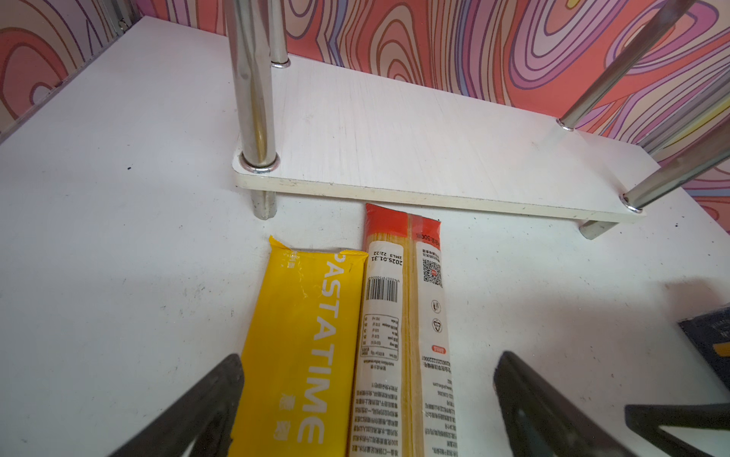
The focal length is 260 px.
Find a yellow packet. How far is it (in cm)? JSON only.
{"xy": [292, 417], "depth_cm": 15.7}
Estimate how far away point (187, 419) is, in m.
0.071
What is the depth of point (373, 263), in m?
0.236
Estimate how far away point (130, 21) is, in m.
0.416
